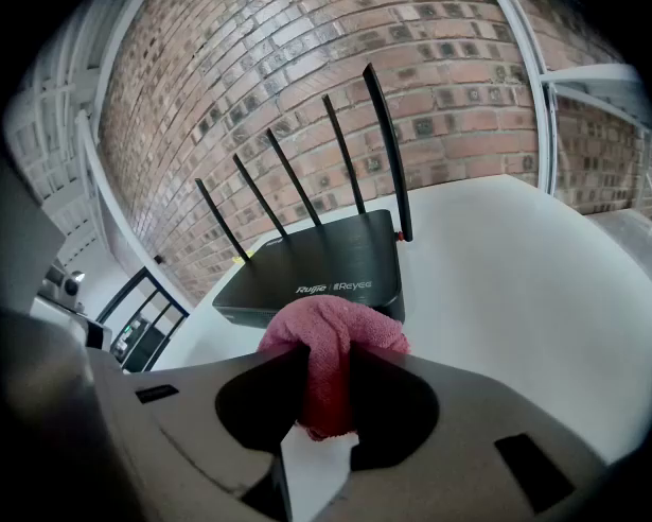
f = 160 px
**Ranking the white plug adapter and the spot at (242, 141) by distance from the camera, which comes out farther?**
Not in this picture.

**Is there a router in this image? Reply YES or NO.**
YES.

**how far away is the spot at (213, 251) from the camera in this shot
[centimeters]**
80.4 cm.

